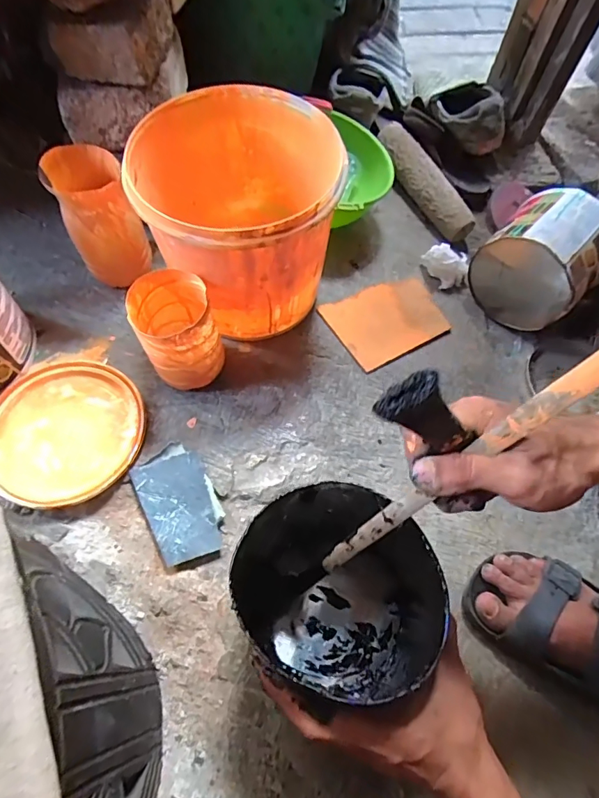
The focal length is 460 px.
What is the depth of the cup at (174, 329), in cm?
53.0
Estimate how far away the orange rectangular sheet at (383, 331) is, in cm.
66.2
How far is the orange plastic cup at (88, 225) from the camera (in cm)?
58.8
